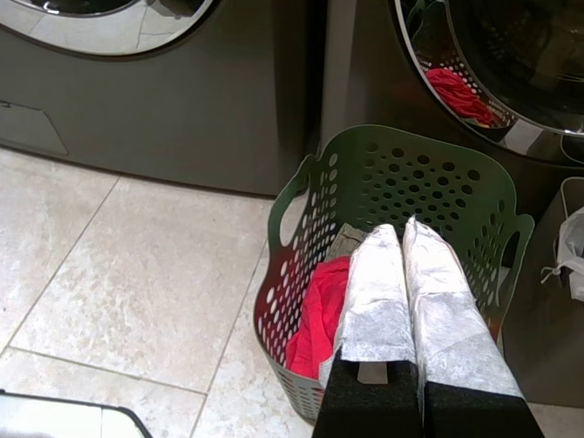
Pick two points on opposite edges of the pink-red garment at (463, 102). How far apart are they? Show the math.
Actual span ≈ 10.9 cm
Edge pixels: (434, 68), (484, 126)
Span in the image = √((484 − 434)² + (126 − 68)²) = 77 px
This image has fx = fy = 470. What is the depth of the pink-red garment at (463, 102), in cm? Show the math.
Distance = focal length × actual span / span in the image = 470 × 10.9 / 77 = 66.5 cm
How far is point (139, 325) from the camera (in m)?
0.77
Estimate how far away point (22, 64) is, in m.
0.74
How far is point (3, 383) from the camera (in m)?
0.70
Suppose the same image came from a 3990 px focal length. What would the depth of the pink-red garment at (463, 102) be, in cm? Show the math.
Distance = focal length × actual span / span in the image = 3990 × 10.9 / 77 = 564.8 cm
